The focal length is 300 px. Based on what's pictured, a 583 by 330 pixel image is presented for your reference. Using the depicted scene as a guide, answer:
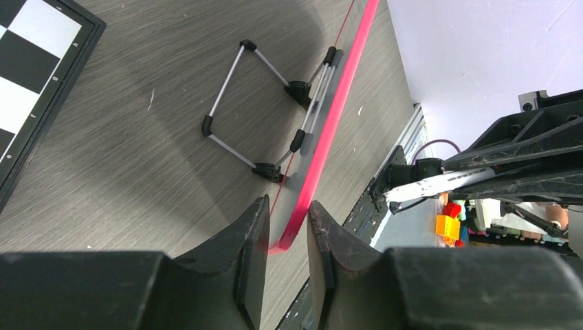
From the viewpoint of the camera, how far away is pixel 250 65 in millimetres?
422

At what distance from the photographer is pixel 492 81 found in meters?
0.763

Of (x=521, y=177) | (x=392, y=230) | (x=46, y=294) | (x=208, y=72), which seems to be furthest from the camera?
(x=392, y=230)

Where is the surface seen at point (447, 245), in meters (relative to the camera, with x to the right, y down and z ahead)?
(0.581, 0.291, 1.098)

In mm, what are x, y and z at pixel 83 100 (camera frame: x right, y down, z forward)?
(-195, -63, 275)

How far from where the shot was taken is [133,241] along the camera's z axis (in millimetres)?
308

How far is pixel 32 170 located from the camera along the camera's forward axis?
24.9 centimetres

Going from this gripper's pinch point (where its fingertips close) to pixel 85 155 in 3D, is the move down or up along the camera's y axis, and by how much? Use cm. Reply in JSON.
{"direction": "up", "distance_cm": 2.9}

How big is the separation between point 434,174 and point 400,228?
236mm

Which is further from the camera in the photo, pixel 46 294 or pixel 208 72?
pixel 208 72

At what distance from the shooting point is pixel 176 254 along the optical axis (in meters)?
0.343

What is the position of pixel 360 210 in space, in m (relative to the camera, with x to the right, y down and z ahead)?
(0.151, 0.093, 0.645)

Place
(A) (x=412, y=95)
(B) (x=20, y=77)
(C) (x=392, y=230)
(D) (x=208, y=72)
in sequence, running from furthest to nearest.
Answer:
(A) (x=412, y=95) > (C) (x=392, y=230) > (D) (x=208, y=72) > (B) (x=20, y=77)

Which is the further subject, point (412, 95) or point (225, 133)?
point (412, 95)

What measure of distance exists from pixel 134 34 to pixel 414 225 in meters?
0.842

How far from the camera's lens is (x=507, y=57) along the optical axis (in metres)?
0.714

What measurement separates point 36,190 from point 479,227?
178.0cm

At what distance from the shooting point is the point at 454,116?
877mm

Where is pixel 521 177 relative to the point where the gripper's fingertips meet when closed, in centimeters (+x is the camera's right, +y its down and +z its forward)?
(13.1, -1.2, 1.4)

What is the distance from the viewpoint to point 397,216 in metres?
0.788

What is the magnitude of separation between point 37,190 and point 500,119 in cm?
36.8

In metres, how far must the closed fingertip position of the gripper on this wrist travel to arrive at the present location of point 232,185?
0.262

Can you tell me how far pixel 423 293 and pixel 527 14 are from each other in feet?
2.848

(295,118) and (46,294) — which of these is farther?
(295,118)

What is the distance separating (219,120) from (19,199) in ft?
0.696

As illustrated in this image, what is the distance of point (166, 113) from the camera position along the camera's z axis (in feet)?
1.096

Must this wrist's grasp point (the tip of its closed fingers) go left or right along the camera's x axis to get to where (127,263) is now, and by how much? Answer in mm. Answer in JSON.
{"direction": "left", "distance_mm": 16}
